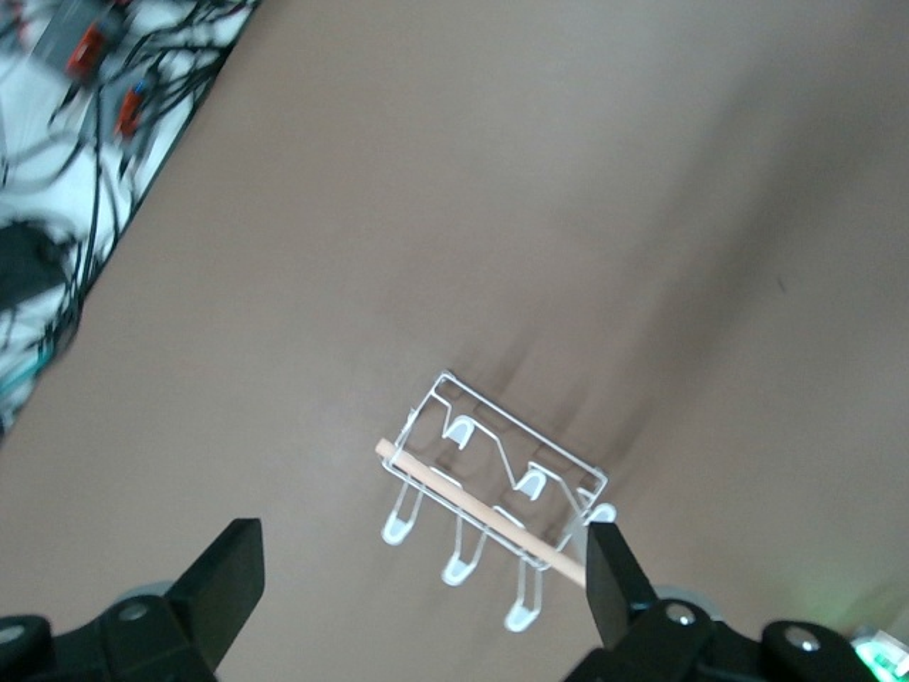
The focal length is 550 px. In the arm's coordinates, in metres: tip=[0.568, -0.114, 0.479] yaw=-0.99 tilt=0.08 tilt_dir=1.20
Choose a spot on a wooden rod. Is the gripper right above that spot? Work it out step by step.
Wooden rod: at (405, 461)
Where the gripper would land: (470, 391)
Offset right in the picture ≈ -0.051 m
Offset up in the picture ≈ -0.042 m
Picture right, in the arm's axes = (cos(yaw), sin(yaw)) = (cos(-0.99), sin(-0.99)) = (0.549, -0.836)
Picture up, in the arm's axes = (-sin(yaw), cos(yaw)) = (0.836, 0.549)
Move = offset right · picture right + offset up · picture up = -0.051 · (0.549, -0.836) + (-0.042) · (0.836, 0.549) = (-0.063, 0.020) m
Goal = tip + move = (0.568, -0.114) + (-0.063, 0.020) = (0.505, -0.094) m
Length of the move = √((-0.063)² + 0.020²) = 0.066 m
Lined up (within 0.02 m)? 0.066 ≥ 0.02, so no
